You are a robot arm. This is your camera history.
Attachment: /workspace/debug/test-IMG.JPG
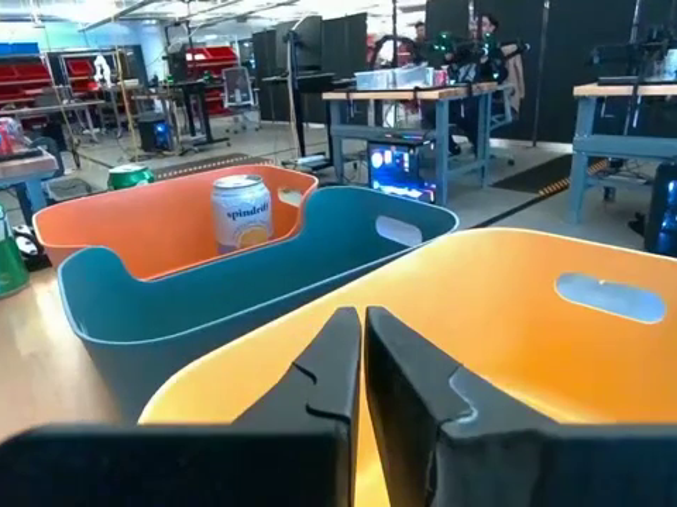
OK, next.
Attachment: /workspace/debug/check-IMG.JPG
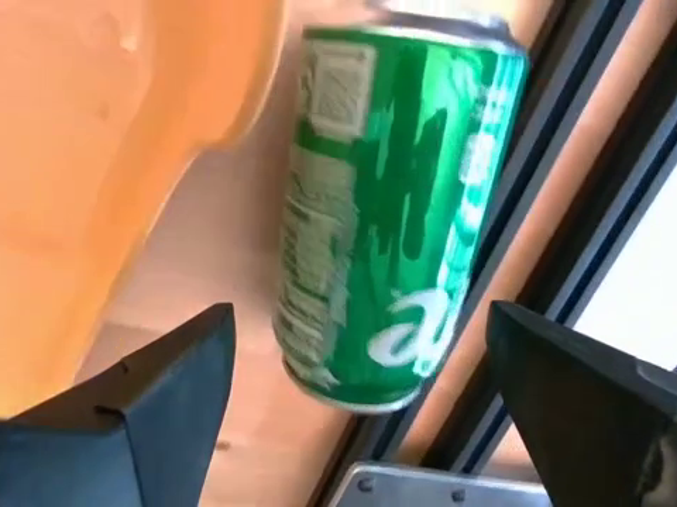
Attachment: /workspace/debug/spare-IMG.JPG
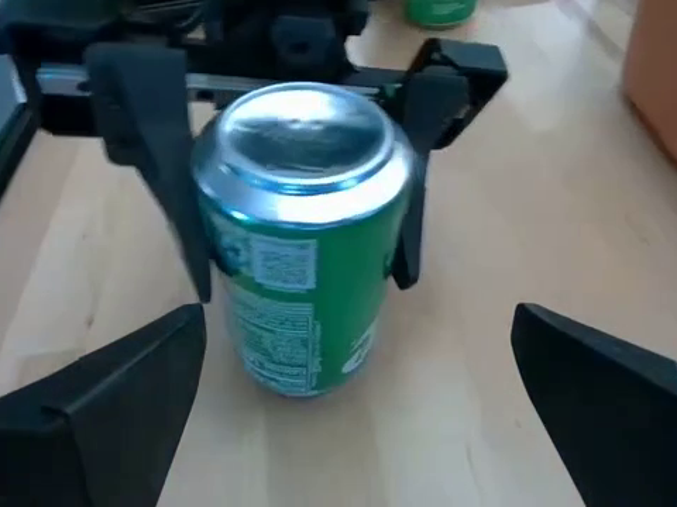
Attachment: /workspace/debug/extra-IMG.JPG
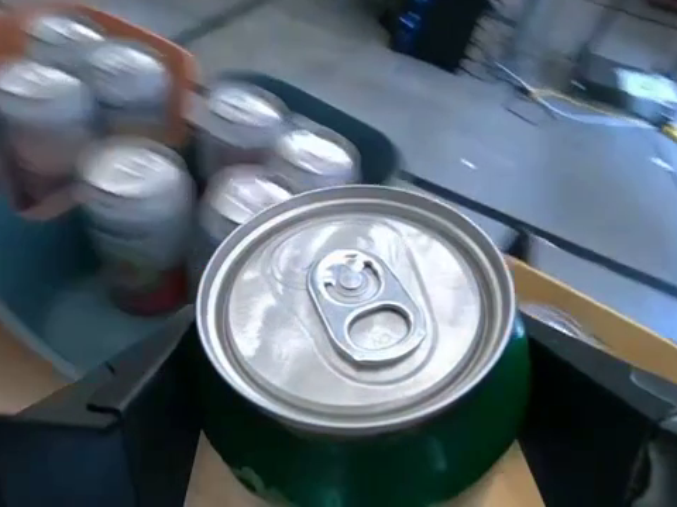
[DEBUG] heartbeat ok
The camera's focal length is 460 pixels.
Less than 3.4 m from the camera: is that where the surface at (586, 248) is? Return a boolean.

True

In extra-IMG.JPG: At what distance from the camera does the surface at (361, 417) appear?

I'd say 0.07 m.

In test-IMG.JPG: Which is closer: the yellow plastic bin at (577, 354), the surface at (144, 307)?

The yellow plastic bin at (577, 354), it seems.

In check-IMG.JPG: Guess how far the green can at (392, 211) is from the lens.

Roughly 0.11 m.

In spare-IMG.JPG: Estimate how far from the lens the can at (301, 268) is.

About 0.13 m from the camera.

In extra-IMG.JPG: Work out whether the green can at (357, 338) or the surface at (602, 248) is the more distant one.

The surface at (602, 248) lies farther out.

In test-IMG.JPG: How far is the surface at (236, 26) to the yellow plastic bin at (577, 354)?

About 5.80 m.

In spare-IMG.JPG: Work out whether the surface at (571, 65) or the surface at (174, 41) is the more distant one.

The surface at (571, 65) lies farther out.

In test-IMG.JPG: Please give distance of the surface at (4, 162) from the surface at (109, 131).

Around 3.68 m, point to point.

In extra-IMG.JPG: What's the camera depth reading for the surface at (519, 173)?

2.11 m, roughly.

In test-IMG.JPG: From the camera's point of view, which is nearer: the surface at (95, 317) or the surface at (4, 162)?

The surface at (95, 317) is nearer.

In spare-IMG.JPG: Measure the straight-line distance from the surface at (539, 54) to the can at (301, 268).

My estimate is 0.36 m.

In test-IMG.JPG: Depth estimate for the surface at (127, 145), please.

Estimated at 5.14 m.

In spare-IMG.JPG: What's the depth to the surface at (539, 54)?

Roughly 0.39 m from the viewpoint.

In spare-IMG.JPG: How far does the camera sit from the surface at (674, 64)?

It's 0.27 m away.

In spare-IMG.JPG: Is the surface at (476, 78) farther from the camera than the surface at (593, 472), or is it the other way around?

the surface at (476, 78)

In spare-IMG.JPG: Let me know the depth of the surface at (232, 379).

The surface at (232, 379) sits about 0.22 m away.

